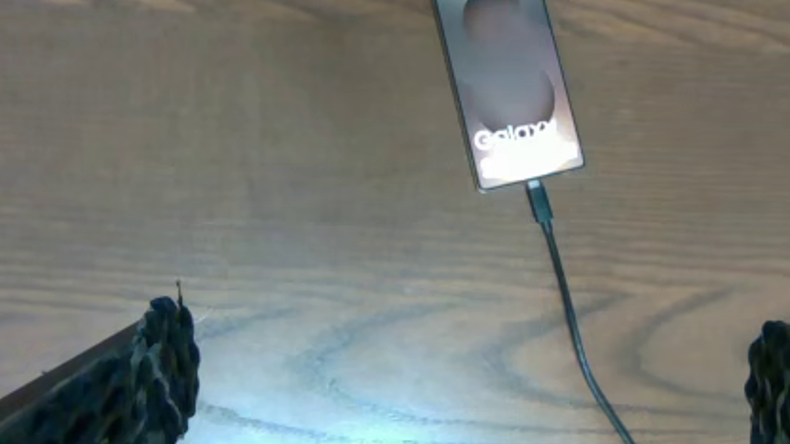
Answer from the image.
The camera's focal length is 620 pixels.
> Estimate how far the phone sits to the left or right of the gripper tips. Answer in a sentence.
I need to move sideways to line up with the phone, and the move is 0.6 cm to the right.
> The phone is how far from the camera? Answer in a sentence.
The depth at the phone is 42.1 cm.
